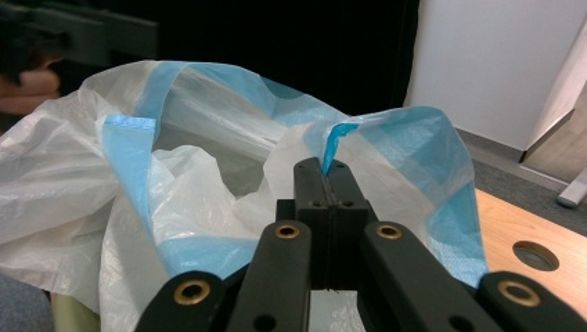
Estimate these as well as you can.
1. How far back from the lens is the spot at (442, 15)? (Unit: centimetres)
Roughly 162.6 cm
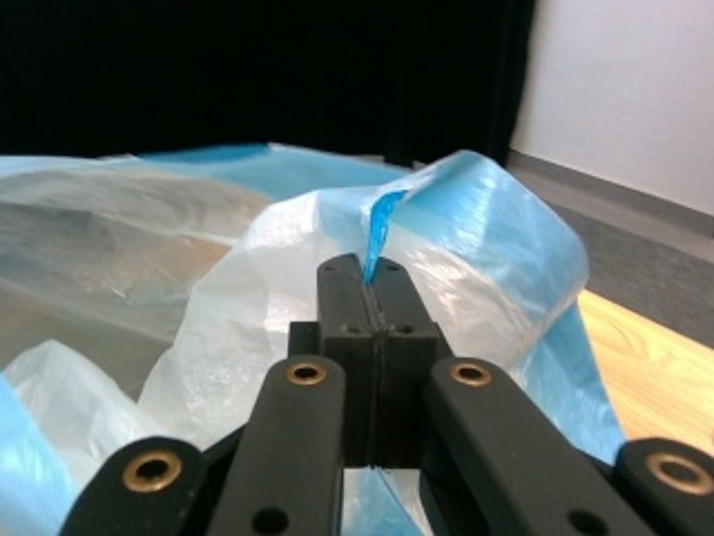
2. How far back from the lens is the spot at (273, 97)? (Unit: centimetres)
Roughly 135.9 cm
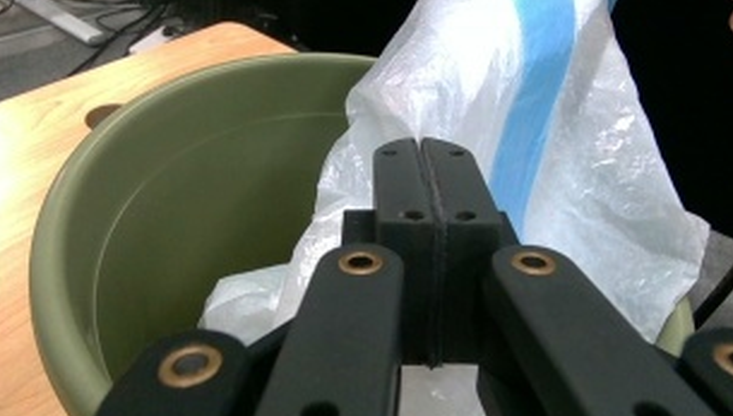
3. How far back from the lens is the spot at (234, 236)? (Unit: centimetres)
Roughly 27.8 cm
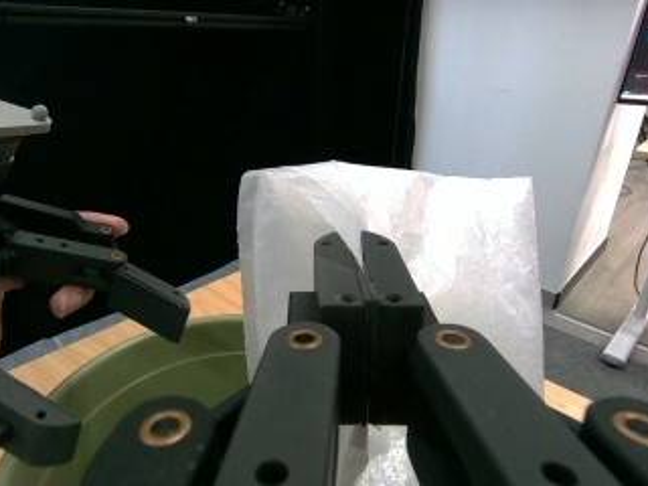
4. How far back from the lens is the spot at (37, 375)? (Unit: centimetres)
Roughly 54.1 cm
